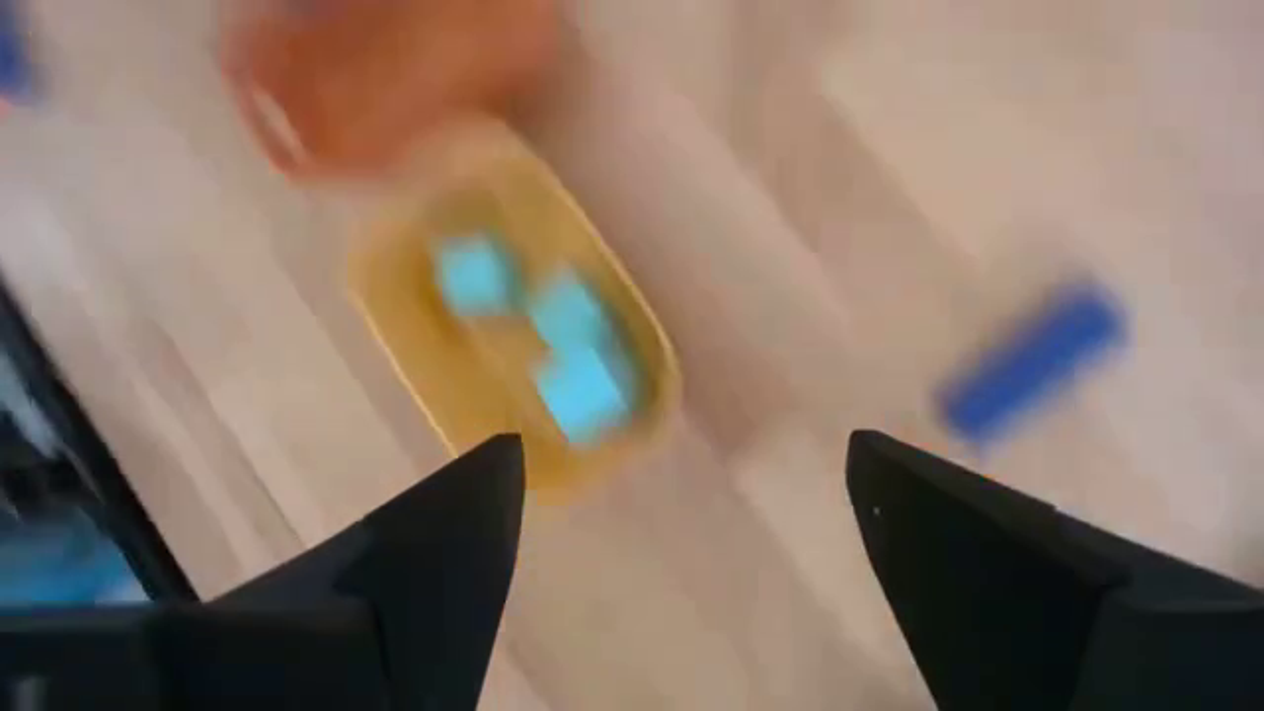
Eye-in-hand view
**how wide would u say the purple block is
Round it.**
2 cm

**Along the viewing direction, how far away is the purple block? Round it.**
22 cm

**Check the length of the purple block. Round it.**
7 cm

